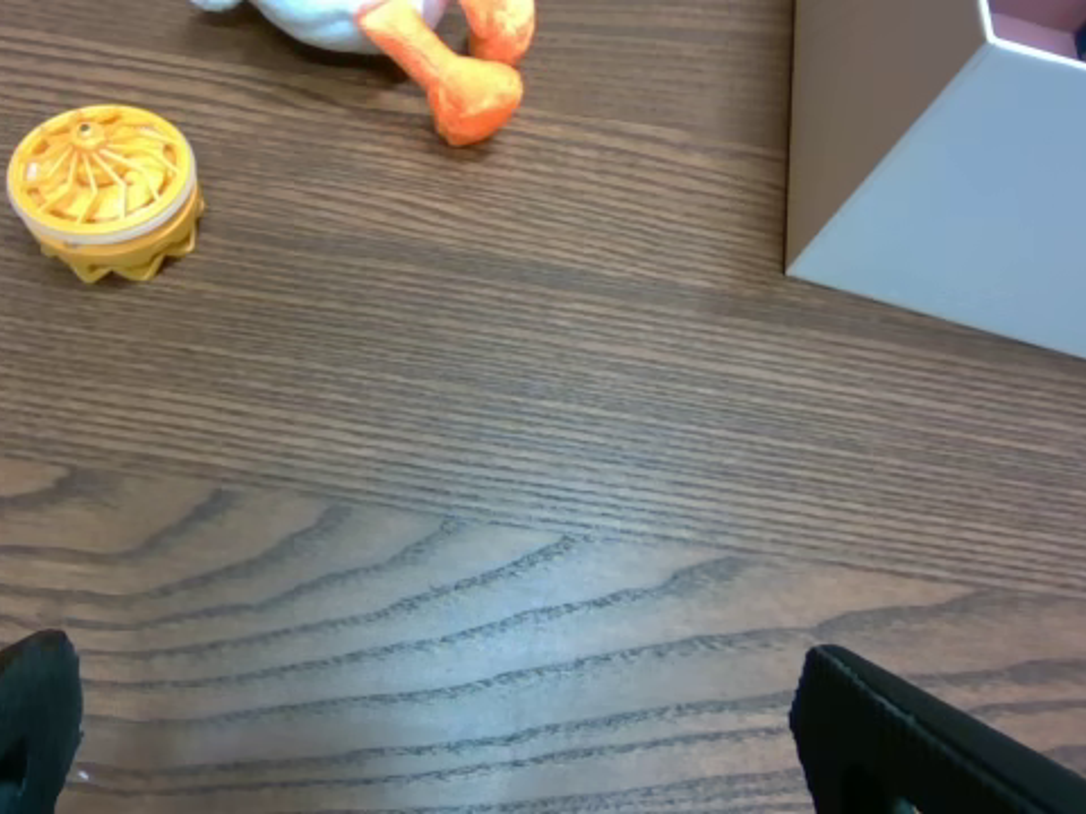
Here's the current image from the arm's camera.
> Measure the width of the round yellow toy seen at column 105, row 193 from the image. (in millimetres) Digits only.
50
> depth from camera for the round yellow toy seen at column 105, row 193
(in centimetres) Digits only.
20.2
